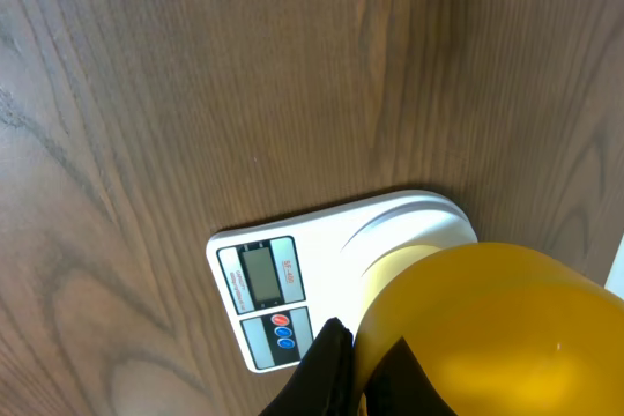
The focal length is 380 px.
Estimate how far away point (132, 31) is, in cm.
19.7
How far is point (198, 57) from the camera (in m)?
0.214
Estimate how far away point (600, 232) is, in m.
0.464
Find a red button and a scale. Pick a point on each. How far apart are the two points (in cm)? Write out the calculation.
Red button: at (280, 319), depth ≈ 31.0 cm
Scale: at (301, 276), depth ≈ 29.3 cm
Offset across the image ≈ 4.4 cm
Depth offset = 31.0 − 29.3 = 1.7 cm
Total distance = √(offset across the image² + depth offset²) = √(4.4² + 1.7²) = 4.7 cm
